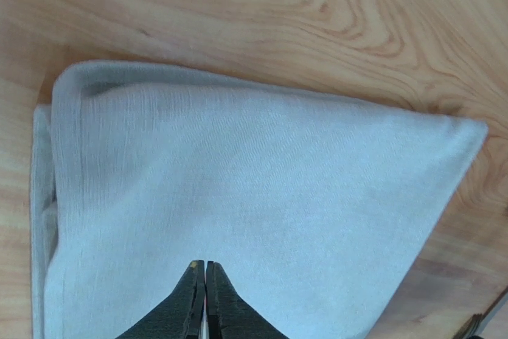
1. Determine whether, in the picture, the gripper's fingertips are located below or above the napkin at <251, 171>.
below
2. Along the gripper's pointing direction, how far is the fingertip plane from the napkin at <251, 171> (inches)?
2.8 in
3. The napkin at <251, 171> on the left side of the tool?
no
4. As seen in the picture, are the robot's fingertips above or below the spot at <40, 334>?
above
